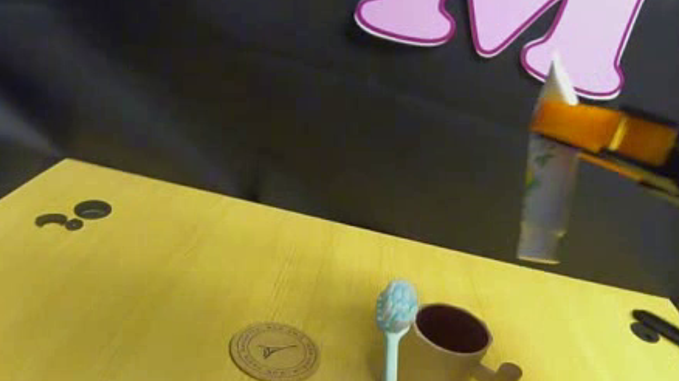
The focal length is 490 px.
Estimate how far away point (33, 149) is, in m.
0.643
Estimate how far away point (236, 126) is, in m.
0.655
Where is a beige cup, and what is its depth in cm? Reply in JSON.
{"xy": [439, 363], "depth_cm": 41.2}
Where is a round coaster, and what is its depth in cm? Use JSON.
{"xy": [275, 352], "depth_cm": 48.7}
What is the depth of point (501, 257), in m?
0.808
